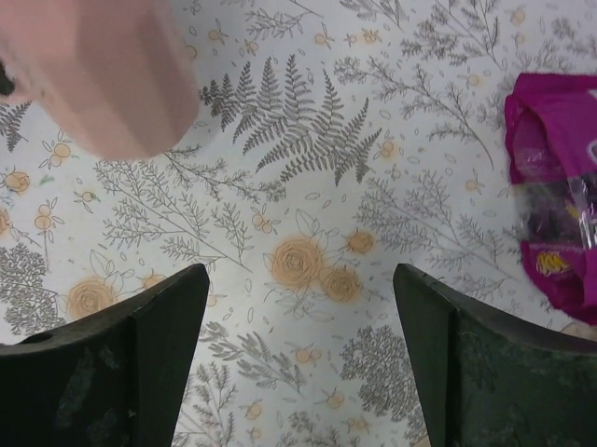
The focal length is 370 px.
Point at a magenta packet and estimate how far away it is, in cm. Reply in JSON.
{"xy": [550, 112], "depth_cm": 25.7}
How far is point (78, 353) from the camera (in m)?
0.066
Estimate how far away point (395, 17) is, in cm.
30.7
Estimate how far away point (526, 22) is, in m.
0.311
